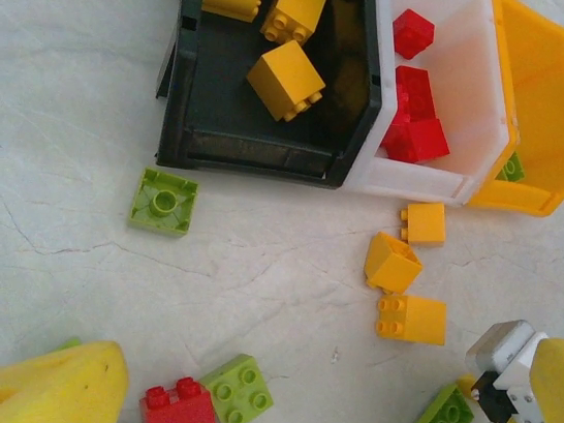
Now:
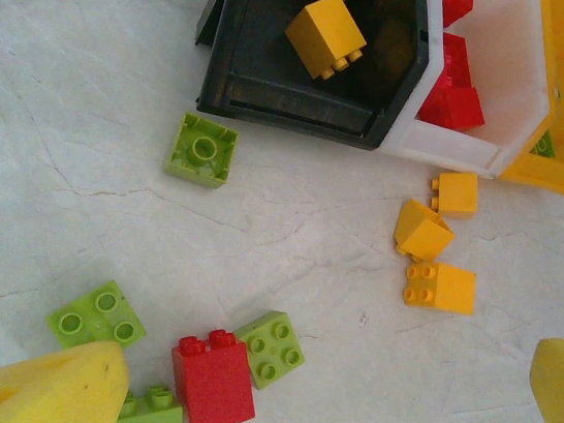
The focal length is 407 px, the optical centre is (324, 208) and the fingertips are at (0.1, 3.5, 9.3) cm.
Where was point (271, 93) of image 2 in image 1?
[229, 143]
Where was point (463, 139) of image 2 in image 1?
[426, 171]
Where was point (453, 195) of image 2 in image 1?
[421, 227]
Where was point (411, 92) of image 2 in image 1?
[367, 133]
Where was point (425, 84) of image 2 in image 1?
[380, 125]
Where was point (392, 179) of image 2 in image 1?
[360, 213]
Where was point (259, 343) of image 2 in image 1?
[226, 390]
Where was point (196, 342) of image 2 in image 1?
[161, 394]
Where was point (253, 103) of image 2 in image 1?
[212, 154]
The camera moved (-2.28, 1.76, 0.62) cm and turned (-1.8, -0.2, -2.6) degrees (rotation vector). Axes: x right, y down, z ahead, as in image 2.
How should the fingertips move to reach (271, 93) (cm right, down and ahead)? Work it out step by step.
Same point in image 1: (229, 143)
Lens distortion: small
Without the rotation = (229, 143) rotated by (1.8, 0.2, 2.6) degrees = (233, 126)
Disparity in x = 233 - 271 = -38 px
Pixels from centre = 233 - 324 = -91 px
Depth = (focal length * move right - pixels from centre * move ahead) / disparity = (407 * (-2.28) - (-91) * 0.62) / (-38) = (-927.96 - (-56.42)) / (-38) = -871.54 / (-38) = 22.9 cm
Right of the camera = (x - centre x) * depth / focal length = (271 - 324) * 22.9 / 407 = -3.0 cm
Down from the camera = (y - centre y) * depth / focal length = (93 - 208) * 22.9 / 407 = -6.5 cm
Offset = (right, down, depth) - fingertips = (-3.0, -6.5, 22.9) - (0.1, 3.5, 9.3) = (-3.1, -10.0, 13.6) cm
Would the fingertips close on that exact spot? no
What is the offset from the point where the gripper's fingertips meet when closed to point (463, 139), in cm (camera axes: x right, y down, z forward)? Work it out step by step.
Same point in image 1: (426, 171)
Lens distortion: small
Without the rotation = (426, 171) rotated by (1.8, 0.2, 2.6) degrees = (430, 163)
Disparity in x = 430 - 463 = -33 px
Pixels from centre = 430 - 324 = 106 px
Depth = (focal length * move right - pixels from centre * move ahead) / disparity = (407 * (-2.28) - 106 * 0.62) / (-33) = (-927.96 - 65.72) / (-33) = -993.68 / (-33) = 30.1 cm
Right of the camera = (x - centre x) * depth / focal length = (463 - 324) * 30.1 / 407 = 10.3 cm
Down from the camera = (y - centre y) * depth / focal length = (139 - 208) * 30.1 / 407 = -5.1 cm
Offset = (right, down, depth) - fingertips = (10.3, -5.1, 30.1) - (0.1, 3.5, 9.3) = (10.2, -8.6, 20.8) cm
Would the fingertips close on that exact spot? no
